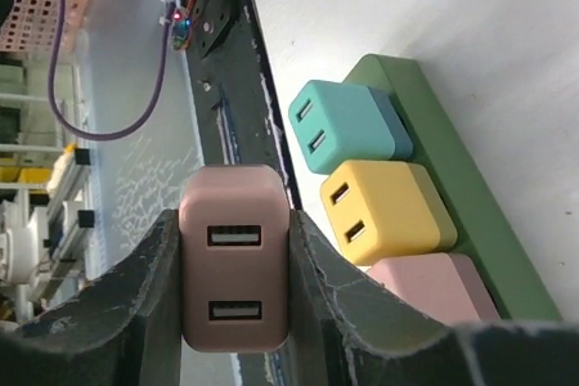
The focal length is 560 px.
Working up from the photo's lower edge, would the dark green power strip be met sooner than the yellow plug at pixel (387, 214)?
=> No.
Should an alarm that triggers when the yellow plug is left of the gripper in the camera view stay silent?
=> Yes.
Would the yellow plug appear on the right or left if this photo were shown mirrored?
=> Left.
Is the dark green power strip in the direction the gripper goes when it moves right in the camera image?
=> Yes.
